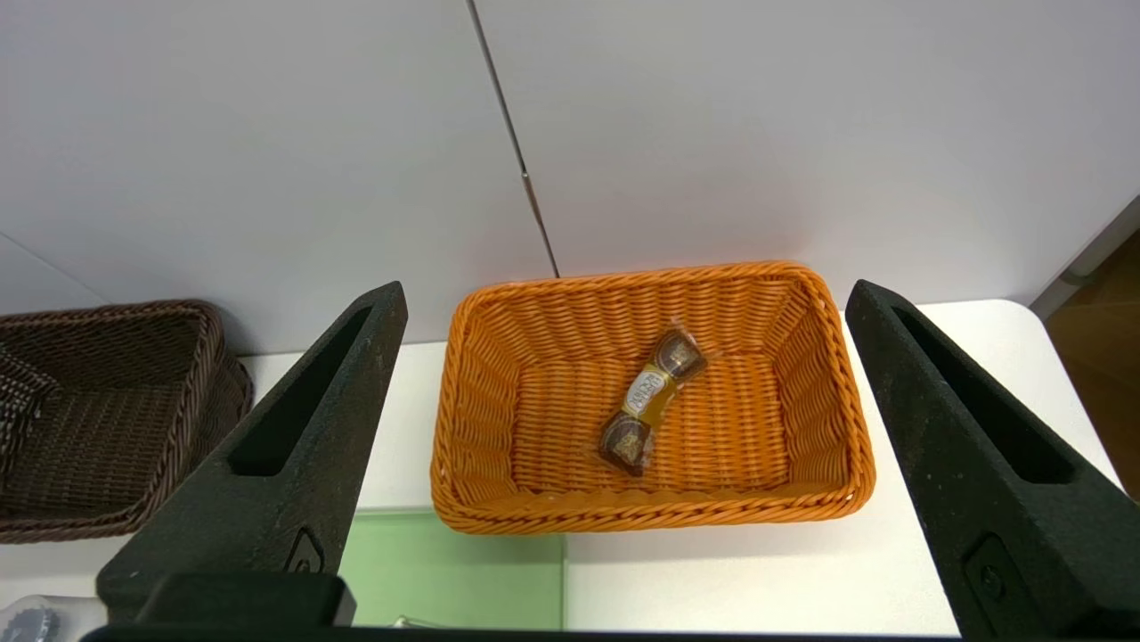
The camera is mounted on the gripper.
[INFO] est. length of the orange basket: 29.5 centimeters.
[INFO] est. distance the wrapped snack seen at column 650, row 399 to the orange basket seen at column 481, row 411: 13.5 centimeters.
